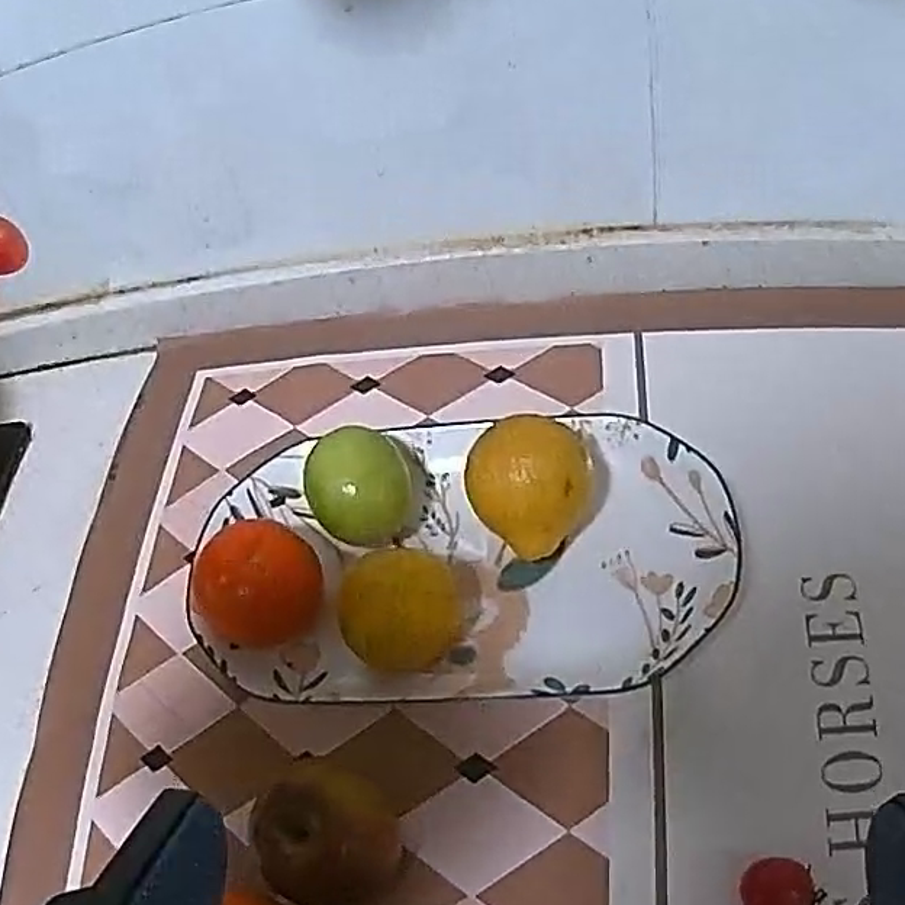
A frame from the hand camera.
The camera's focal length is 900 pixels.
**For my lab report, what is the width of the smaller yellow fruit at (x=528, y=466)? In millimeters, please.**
61 mm wide.

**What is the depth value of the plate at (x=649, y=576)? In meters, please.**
It's 0.434 m away.

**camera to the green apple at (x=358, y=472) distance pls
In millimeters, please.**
The depth is 426 mm.

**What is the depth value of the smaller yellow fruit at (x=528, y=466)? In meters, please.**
Depth: 0.408 m.

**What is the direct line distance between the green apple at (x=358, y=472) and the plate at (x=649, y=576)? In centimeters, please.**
Approximately 14.9 cm.

